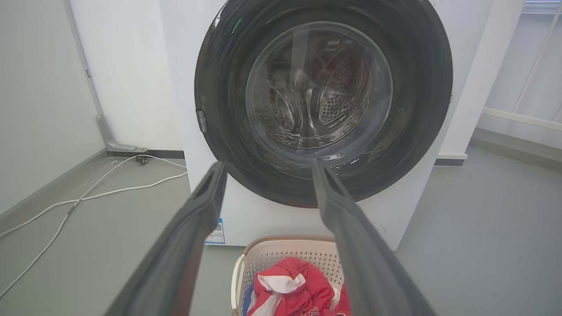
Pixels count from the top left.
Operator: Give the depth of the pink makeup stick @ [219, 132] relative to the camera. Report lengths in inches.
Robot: pink makeup stick not found
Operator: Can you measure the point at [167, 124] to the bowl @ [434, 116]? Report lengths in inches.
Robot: not found
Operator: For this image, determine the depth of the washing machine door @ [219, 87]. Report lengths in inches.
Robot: 16.4 inches
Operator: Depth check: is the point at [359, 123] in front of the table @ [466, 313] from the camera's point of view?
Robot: not in this picture
